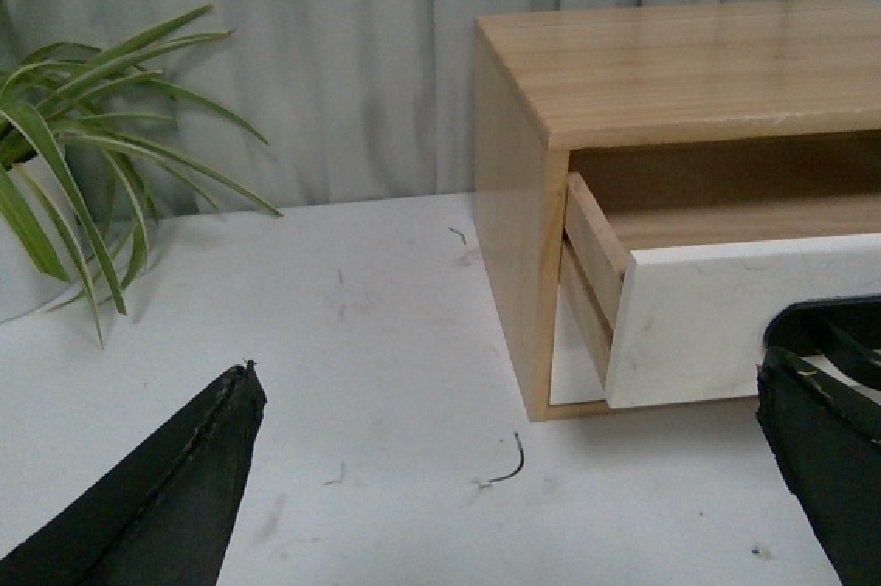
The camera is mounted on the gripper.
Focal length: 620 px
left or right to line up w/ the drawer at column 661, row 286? right
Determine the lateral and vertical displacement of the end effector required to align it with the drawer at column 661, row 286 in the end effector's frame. 7.7 cm to the right, 6.8 cm down
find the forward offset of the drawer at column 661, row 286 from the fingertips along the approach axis 11.4 cm
